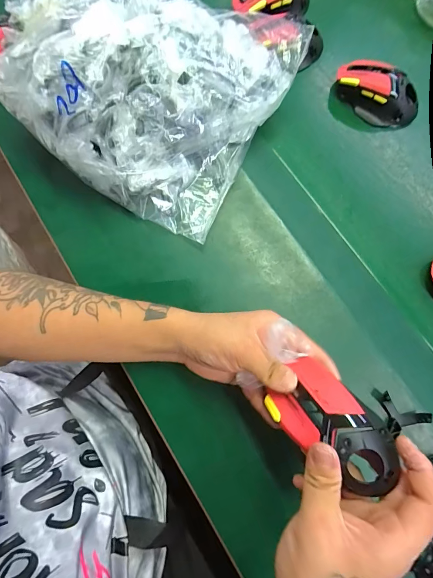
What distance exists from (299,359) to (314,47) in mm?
430

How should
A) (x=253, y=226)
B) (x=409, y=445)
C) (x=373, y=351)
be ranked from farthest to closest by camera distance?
1. (x=253, y=226)
2. (x=373, y=351)
3. (x=409, y=445)

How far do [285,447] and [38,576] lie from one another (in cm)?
22.7

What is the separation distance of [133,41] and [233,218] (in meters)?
0.21

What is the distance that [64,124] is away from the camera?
347 millimetres

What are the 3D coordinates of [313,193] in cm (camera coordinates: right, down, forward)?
(12.4, -12.2, 41.2)

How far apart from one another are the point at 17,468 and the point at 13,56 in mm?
413

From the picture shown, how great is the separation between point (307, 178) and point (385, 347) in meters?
0.23

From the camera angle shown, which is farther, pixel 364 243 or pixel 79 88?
pixel 364 243

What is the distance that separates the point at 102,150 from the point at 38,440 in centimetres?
30.7

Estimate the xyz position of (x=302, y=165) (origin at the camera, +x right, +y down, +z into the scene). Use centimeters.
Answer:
(11.3, -16.1, 42.1)

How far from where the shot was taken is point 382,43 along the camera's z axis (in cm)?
49.0

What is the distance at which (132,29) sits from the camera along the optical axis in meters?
0.33

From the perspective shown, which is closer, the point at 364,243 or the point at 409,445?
the point at 409,445

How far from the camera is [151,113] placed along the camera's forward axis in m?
0.33

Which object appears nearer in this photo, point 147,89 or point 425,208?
point 147,89

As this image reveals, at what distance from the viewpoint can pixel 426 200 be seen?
0.41 metres

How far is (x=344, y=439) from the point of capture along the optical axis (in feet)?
0.81

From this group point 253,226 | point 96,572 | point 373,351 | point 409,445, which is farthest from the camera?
point 253,226

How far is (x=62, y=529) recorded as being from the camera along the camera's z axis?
0.852 ft

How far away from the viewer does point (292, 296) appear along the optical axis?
37.5cm

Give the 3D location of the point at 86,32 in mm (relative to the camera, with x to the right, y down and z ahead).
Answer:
(-130, -256, 323)

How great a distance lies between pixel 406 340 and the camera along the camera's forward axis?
1.187 ft
